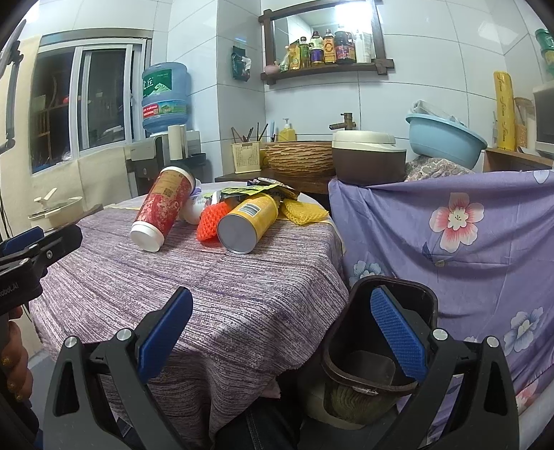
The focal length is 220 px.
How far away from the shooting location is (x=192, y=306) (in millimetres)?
108

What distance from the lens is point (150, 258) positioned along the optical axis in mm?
331

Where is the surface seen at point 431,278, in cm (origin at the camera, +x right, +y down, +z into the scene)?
(44.6, 15.6, 51.2)

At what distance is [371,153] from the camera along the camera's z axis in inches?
23.98

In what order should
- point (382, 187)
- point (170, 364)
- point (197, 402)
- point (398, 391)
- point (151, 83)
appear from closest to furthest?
point (170, 364)
point (197, 402)
point (398, 391)
point (382, 187)
point (151, 83)

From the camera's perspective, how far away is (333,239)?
40.5cm

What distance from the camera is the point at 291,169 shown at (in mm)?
864

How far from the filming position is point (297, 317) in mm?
262

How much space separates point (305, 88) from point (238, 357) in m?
1.29

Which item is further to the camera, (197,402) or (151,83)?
(151,83)

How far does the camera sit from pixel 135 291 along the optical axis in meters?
0.25

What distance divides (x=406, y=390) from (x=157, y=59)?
71.73 inches

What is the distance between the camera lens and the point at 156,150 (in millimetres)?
887

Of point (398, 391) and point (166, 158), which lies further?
point (166, 158)

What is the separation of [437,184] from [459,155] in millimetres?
258

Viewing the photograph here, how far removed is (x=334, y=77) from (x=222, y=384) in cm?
130.9

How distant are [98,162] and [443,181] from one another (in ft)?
4.89

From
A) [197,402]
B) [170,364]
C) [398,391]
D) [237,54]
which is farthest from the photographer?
[237,54]

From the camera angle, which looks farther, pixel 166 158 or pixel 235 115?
pixel 235 115

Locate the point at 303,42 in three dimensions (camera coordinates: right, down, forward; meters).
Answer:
(0.140, -1.007, 0.900)

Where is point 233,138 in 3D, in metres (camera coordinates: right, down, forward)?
(-0.233, -0.457, 1.093)

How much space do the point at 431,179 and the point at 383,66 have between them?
0.76 metres

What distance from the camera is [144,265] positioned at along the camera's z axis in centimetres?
31.4
